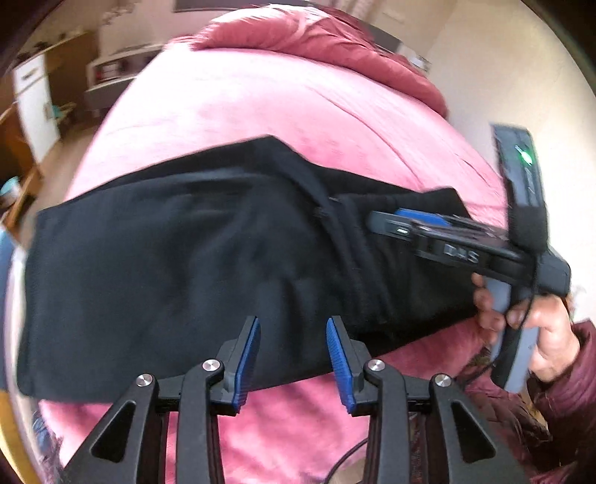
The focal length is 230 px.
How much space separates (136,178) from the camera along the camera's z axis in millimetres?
193

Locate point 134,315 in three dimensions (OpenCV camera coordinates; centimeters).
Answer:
(-12.2, 4.3, 14.1)

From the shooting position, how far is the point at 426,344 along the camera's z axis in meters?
0.23

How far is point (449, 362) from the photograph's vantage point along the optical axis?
0.23 m

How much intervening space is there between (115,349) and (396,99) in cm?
123.0

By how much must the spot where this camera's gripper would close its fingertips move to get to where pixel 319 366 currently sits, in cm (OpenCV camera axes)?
(2.0, 5.0, 3.7)

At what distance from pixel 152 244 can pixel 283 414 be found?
17.4cm

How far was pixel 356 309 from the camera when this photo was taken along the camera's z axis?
7.84 inches

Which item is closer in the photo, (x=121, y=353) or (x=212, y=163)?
(x=121, y=353)

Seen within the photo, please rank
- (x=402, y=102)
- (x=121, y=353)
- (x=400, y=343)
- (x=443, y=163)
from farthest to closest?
(x=402, y=102)
(x=443, y=163)
(x=400, y=343)
(x=121, y=353)

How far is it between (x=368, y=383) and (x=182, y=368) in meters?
0.13

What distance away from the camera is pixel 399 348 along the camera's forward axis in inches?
8.35

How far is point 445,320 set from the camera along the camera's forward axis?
0.781 ft

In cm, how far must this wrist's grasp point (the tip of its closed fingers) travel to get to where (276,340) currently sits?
4.3

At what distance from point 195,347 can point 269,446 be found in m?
0.10

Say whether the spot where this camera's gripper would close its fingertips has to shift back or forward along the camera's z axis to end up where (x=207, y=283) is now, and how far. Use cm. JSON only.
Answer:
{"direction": "forward", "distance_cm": 4.1}

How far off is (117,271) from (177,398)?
0.14 meters

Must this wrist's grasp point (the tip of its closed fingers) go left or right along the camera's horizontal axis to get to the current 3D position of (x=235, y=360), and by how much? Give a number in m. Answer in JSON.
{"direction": "left", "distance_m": 0.023}

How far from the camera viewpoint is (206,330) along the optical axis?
154 millimetres

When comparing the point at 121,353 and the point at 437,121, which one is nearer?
the point at 121,353

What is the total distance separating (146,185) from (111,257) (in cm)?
8.3

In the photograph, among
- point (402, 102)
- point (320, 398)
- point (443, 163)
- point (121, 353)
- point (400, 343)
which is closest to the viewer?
point (121, 353)

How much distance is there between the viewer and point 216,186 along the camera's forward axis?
0.21 metres

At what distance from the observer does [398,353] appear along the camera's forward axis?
211 millimetres

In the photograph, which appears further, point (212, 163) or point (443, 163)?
point (443, 163)

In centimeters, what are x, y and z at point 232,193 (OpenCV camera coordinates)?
(-6.1, -6.6, 21.5)

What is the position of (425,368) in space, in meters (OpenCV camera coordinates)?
(0.150, 0.125, 0.211)
